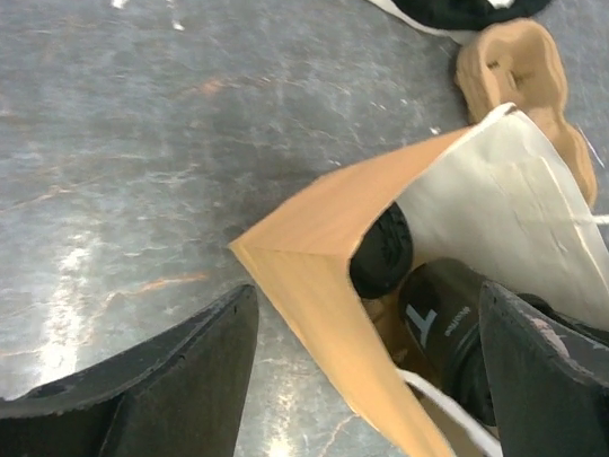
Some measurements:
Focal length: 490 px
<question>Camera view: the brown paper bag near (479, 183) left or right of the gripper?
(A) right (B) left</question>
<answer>(A)</answer>
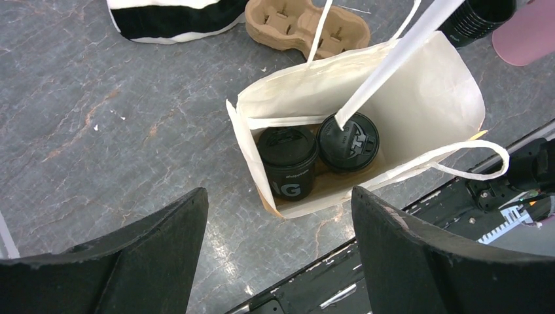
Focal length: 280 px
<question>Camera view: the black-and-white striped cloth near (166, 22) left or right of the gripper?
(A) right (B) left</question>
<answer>(B)</answer>
